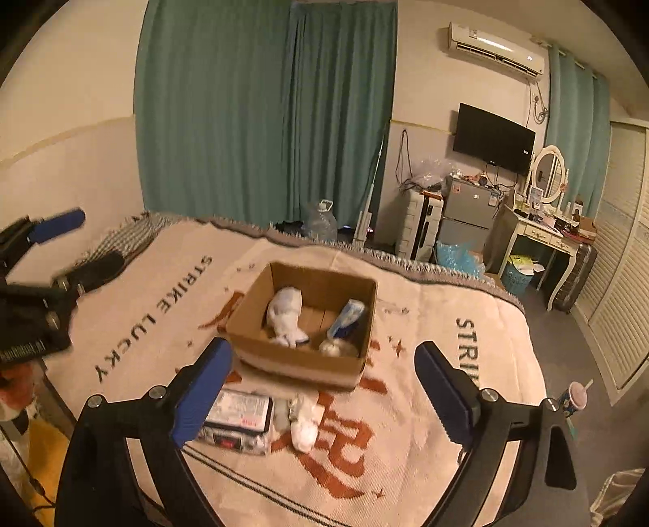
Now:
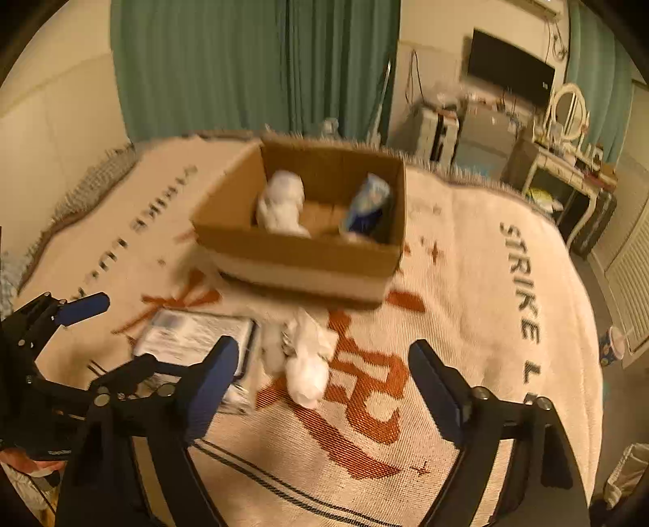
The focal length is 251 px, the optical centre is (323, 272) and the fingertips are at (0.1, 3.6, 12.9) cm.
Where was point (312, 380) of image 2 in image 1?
[307, 436]
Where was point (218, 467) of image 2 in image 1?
[242, 489]
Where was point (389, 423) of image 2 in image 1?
[357, 464]
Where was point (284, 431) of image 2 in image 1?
[288, 466]
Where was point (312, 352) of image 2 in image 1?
[308, 419]
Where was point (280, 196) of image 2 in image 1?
[285, 307]
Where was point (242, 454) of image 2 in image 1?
[260, 480]
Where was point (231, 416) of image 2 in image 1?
[254, 456]
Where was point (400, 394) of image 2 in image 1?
[364, 446]
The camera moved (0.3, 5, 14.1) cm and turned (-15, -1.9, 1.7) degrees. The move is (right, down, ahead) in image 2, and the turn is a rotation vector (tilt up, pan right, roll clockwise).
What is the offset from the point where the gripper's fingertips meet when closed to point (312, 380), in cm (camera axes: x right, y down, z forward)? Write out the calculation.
Match in image 1: (307, 436)
Lens distortion: too large to triangulate
Estimated depth ≈ 20.1 cm
Right of the camera ≈ -1.0 cm
Down from the camera ≈ 9.3 cm
From the fingertips = (right, down, depth) − fingertips = (-1.0, 9.3, 20.1) − (0.1, 3.6, 12.9) = (-1.1, 5.7, 7.2) cm
Between the fingers? no
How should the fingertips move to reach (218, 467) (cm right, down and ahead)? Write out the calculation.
Match in image 1: (242, 489)
Lens distortion: too large to triangulate
Estimated depth ≈ 16.3 cm
Right of the camera ≈ -9.6 cm
Down from the camera ≈ 17.9 cm
From the fingertips = (right, down, depth) − fingertips = (-9.6, 17.9, 16.3) − (0.1, 3.6, 12.9) = (-9.7, 14.3, 3.4) cm
Between the fingers? no
